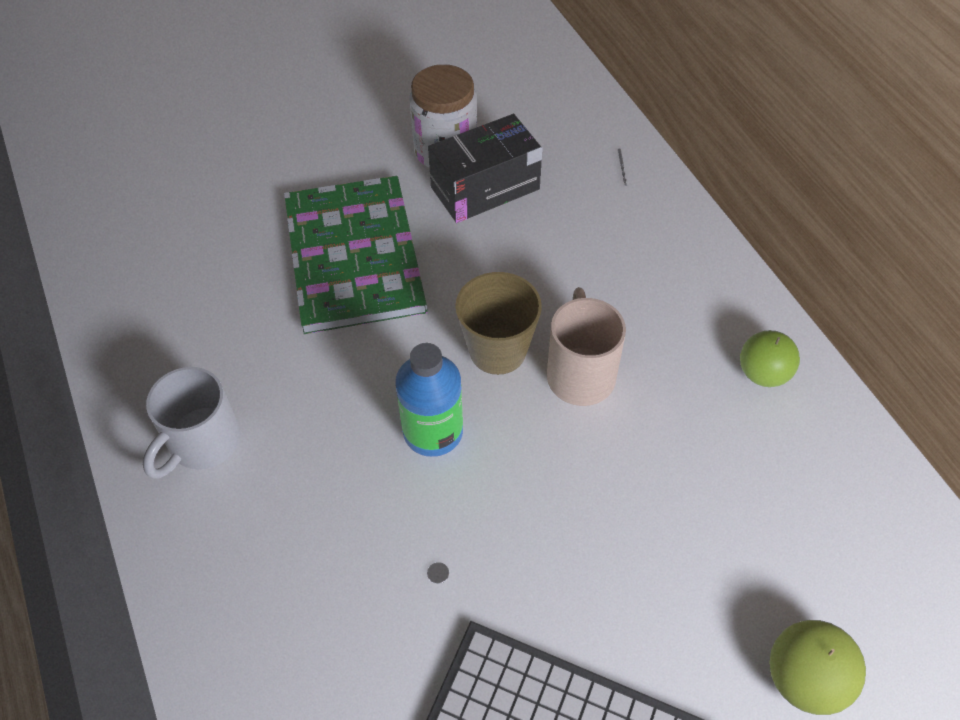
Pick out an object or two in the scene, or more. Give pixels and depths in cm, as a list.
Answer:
- mug (186, 409): 100.5 cm
- coin (438, 573): 91.3 cm

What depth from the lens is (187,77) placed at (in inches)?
51.90

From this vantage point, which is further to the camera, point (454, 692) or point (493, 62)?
point (493, 62)

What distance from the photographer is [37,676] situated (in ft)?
5.694

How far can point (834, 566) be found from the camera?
36.05 inches

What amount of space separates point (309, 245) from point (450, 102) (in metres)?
0.237

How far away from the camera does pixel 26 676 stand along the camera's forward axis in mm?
1736

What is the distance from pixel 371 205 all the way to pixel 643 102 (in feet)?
2.737

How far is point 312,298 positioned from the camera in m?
1.081

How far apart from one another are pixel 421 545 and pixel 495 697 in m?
0.166

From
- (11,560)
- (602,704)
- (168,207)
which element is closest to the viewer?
(602,704)

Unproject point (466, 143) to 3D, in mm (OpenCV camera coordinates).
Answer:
(-16, -258, 1140)

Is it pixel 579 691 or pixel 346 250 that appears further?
pixel 346 250

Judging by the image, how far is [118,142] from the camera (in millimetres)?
1248

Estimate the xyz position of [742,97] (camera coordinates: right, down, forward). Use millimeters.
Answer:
(413, -413, 1502)

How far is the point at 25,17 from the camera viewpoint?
139.5 cm

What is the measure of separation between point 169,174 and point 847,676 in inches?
37.69

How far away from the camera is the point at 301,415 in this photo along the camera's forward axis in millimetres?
1014
